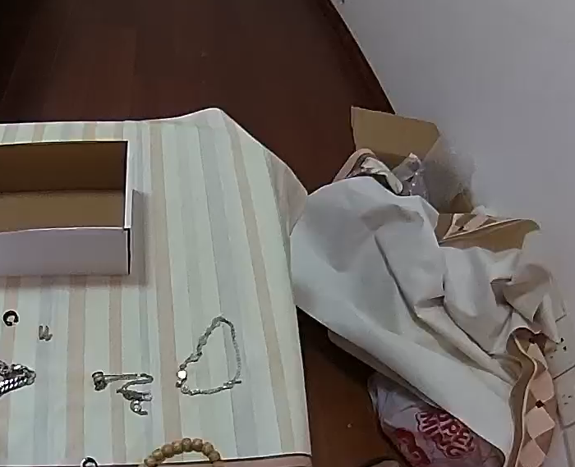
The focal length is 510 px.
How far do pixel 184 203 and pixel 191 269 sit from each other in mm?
88

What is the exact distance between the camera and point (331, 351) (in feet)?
3.212

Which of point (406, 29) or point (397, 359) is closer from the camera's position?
point (397, 359)

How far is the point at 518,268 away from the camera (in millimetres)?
777

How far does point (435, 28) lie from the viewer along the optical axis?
1.218 meters

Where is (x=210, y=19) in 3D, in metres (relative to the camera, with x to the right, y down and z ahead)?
(-0.253, -0.812, 1.761)

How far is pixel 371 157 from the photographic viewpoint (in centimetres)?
106.2

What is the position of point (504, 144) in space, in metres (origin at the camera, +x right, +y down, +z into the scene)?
(0.451, -0.203, 0.980)

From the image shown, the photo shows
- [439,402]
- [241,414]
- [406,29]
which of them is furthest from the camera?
[406,29]

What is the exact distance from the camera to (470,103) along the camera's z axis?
109.5cm

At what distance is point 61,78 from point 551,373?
4.717ft

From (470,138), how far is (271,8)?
3.853 ft

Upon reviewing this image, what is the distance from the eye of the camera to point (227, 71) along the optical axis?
1.537 m

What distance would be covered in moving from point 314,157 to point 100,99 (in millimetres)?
606

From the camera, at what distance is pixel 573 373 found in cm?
75.0

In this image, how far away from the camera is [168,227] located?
51.8 cm

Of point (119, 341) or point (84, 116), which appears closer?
point (119, 341)
